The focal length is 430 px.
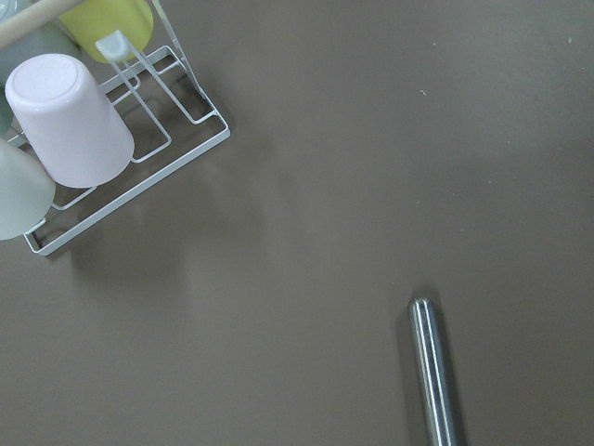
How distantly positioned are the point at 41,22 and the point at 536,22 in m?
0.485

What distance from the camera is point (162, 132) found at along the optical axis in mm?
439

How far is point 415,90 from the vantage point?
459mm

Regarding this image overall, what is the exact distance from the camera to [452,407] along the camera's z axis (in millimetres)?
365

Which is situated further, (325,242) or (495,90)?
(495,90)

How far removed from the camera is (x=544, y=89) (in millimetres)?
452

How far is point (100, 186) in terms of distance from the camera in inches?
17.50

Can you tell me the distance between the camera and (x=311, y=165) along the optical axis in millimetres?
441

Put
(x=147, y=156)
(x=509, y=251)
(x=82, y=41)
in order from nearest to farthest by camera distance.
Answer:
(x=82, y=41) < (x=509, y=251) < (x=147, y=156)

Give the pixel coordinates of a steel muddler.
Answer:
(432,373)

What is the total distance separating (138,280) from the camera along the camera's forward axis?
16.37 inches

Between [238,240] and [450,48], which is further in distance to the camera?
[450,48]

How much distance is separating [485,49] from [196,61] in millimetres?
319

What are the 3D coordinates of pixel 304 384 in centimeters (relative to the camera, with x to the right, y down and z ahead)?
(0.6, 14.0, 38.1)

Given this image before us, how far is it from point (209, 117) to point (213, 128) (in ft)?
0.046

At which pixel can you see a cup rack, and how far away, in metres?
[138,189], 0.435 metres

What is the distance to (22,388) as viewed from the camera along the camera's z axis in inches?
15.44

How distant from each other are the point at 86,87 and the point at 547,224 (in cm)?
41.2

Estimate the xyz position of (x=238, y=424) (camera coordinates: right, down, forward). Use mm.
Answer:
(-52, 172, 374)
